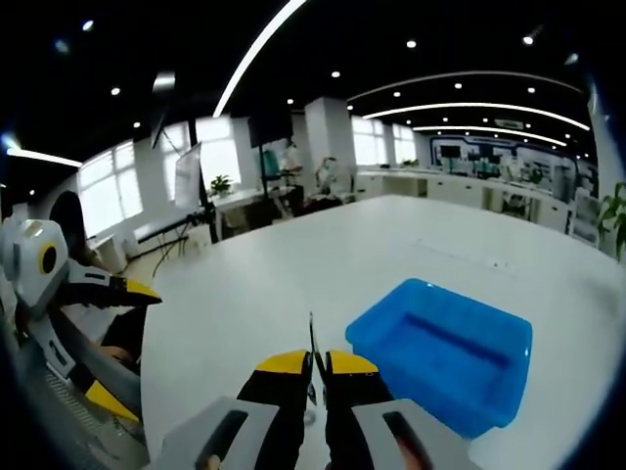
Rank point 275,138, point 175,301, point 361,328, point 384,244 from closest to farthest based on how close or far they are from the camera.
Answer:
point 361,328
point 175,301
point 384,244
point 275,138

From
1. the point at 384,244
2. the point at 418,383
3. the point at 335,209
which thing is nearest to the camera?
the point at 418,383

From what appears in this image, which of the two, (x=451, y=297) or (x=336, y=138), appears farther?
(x=336, y=138)

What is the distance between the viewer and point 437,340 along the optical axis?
0.187m

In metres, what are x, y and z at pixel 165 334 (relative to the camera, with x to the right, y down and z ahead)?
(-0.232, 0.127, 0.242)

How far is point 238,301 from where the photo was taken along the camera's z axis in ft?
1.048

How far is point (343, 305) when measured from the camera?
0.919 feet

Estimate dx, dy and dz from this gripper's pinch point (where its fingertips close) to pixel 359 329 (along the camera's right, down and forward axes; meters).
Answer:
(0.036, 0.008, 0.051)

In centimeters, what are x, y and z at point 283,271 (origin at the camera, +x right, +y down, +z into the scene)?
(-6.2, 3.7, 39.8)

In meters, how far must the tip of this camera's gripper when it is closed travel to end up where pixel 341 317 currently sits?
0.139

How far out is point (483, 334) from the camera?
15.3cm

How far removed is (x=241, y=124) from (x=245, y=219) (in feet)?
8.813

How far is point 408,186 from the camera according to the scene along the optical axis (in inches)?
129.60

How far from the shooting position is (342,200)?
2.140 m

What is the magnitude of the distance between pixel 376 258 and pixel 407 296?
0.589 feet

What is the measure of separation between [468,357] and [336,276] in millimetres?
248

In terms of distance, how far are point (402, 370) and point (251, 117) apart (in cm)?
212.3

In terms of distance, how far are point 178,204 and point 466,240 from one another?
1040 mm

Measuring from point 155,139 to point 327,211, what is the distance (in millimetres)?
874

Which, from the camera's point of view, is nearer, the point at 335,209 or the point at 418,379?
the point at 418,379

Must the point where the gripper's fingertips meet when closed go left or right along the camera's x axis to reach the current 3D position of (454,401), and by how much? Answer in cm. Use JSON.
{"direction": "right", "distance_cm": 9.2}

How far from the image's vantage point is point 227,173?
395.7cm

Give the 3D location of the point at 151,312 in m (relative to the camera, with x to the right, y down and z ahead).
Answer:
(-0.315, 0.116, 0.294)

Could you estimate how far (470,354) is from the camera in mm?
154

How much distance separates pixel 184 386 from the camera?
6.39 inches

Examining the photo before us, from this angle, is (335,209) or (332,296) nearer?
(332,296)

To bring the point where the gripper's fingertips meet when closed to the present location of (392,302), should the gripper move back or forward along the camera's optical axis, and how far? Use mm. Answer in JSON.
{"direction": "forward", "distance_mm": 82}
